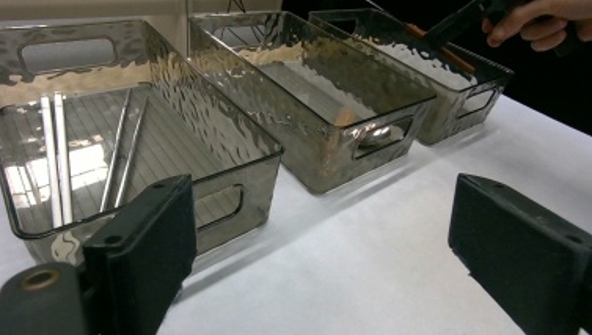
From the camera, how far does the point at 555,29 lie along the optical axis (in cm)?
34.5

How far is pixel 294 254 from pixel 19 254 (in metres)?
0.187

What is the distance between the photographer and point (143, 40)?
0.378 m

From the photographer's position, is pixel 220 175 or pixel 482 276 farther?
pixel 220 175

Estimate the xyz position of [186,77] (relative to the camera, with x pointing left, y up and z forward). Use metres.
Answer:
(0.106, 0.086, 0.327)

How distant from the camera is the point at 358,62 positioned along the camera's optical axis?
41.8 centimetres

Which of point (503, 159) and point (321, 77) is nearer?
point (503, 159)

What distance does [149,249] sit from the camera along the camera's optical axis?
0.068m

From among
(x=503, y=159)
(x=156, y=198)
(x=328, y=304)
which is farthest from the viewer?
(x=503, y=159)

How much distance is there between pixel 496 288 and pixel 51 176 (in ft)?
1.036

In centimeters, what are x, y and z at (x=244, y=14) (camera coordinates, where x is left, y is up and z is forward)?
(6.9, 20.4, 45.5)

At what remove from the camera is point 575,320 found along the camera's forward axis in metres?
0.065

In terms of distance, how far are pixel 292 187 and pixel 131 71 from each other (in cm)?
24.1

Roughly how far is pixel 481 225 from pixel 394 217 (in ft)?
0.771

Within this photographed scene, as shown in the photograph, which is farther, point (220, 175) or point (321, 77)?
point (321, 77)

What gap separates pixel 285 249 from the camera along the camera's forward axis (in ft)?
0.869

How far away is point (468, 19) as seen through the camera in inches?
14.61

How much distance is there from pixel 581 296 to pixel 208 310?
0.661ft

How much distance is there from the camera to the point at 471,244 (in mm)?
89

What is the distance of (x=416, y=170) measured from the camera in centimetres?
37.5

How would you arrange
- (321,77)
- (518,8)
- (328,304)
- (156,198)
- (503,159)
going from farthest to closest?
(321,77)
(503,159)
(518,8)
(328,304)
(156,198)

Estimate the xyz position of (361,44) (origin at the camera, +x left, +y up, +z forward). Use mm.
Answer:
(-86, 159, 442)

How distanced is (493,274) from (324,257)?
0.191 m
